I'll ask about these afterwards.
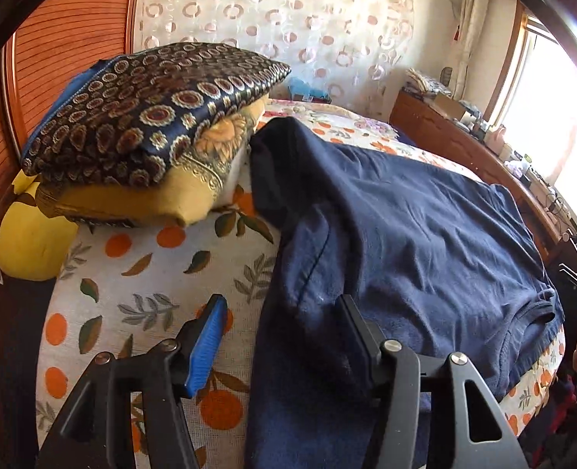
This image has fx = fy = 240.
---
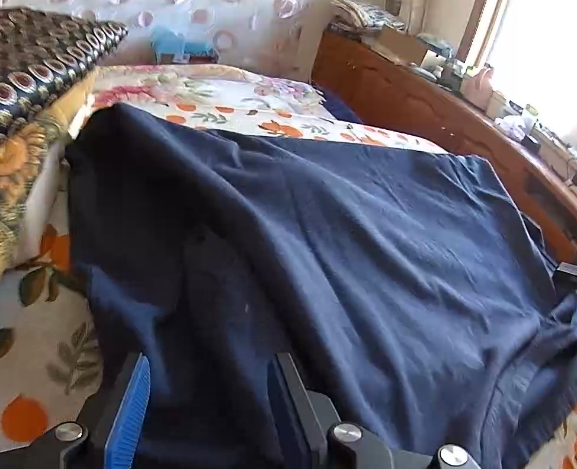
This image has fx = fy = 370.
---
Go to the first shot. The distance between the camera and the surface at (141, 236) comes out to 14 cm.
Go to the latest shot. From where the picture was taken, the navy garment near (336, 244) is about 24 cm away.
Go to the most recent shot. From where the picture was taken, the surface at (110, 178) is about 22 cm away.
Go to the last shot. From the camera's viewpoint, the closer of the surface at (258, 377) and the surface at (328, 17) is the surface at (258, 377).
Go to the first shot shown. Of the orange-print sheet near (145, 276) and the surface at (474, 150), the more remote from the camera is the surface at (474, 150).
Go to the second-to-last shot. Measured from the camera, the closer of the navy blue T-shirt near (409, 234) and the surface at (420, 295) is the surface at (420, 295).
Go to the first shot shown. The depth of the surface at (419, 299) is 13 cm.
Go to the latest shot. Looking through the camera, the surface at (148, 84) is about 109 cm away.
